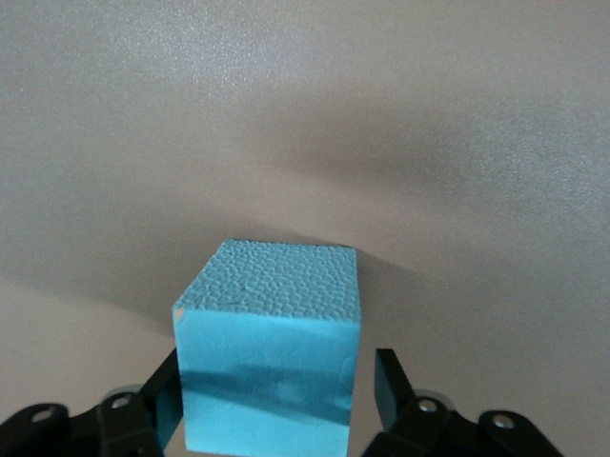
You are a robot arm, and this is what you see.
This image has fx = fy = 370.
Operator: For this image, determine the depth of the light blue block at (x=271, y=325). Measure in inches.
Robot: The range from the camera to the light blue block at (x=271, y=325) is 4.5 inches.
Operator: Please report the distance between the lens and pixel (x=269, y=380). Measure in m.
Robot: Pixel (x=269, y=380) appears at a camera distance of 0.121 meters.
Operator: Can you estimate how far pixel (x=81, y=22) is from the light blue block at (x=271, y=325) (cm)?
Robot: The distance of the light blue block at (x=271, y=325) from pixel (x=81, y=22) is about 13.7 centimeters.
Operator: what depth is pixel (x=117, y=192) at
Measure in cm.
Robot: Looking through the camera, pixel (x=117, y=192) is about 16.5 centimeters away.
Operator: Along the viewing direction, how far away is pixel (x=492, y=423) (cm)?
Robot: Seen from the camera, pixel (x=492, y=423) lies at a depth of 10.0 centimeters.
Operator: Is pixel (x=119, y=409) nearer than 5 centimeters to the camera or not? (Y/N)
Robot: N.
